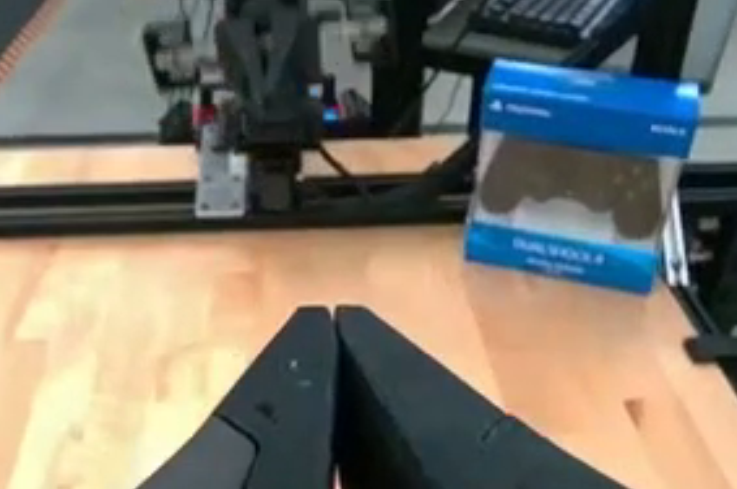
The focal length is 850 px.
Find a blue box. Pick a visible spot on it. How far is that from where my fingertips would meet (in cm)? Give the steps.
Where the fingertips would meet: pixel (340, 353), depth ≈ 11.0 cm
Blue box: pixel (587, 131), depth ≈ 71.4 cm
Forward = object depth - fingertip depth = 71.4 - 11.0 = 60.4 cm
Right of the fingertips ≈ 26.5 cm
Down from the fingertips ≈ -8.3 cm
Straight-line distance = sqrt(forward^2 + right^2 + down^2) = sqrt(60.4^2 + 26.5^2 + (-8.3)^2) = 66.5 cm
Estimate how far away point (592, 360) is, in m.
0.70
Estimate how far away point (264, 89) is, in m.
0.58
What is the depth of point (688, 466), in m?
0.61
